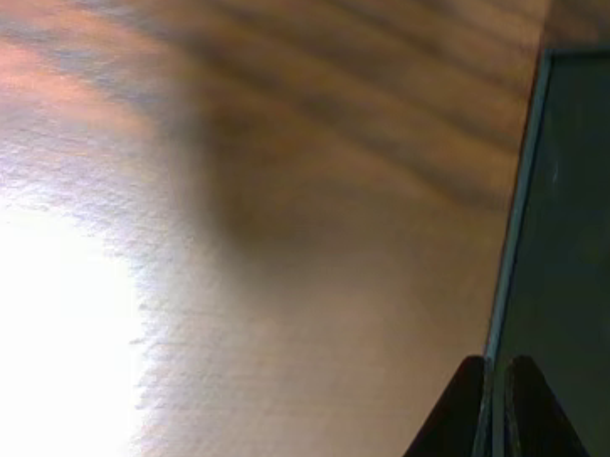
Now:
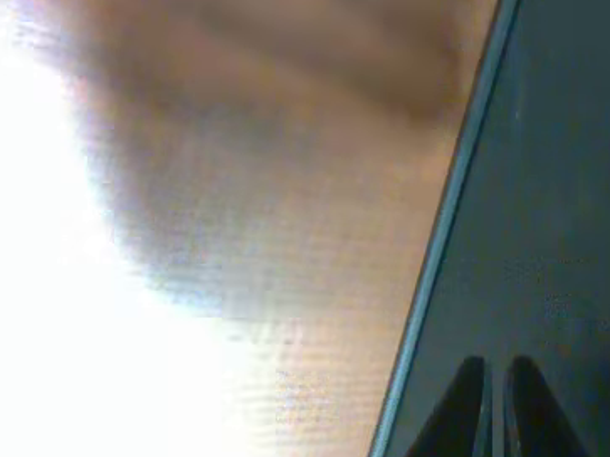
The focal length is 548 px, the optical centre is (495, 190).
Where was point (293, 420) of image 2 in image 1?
hidden
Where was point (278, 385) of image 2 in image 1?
hidden
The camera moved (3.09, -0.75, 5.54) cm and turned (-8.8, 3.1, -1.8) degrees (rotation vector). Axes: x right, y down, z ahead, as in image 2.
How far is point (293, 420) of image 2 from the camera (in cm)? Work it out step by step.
Same point in image 1: hidden, so can't triangulate
Depth by eye ≈ 13.7 cm
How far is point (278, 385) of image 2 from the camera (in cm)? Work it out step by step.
Same point in image 1: hidden, so can't triangulate
Depth by eye ≈ 13.2 cm
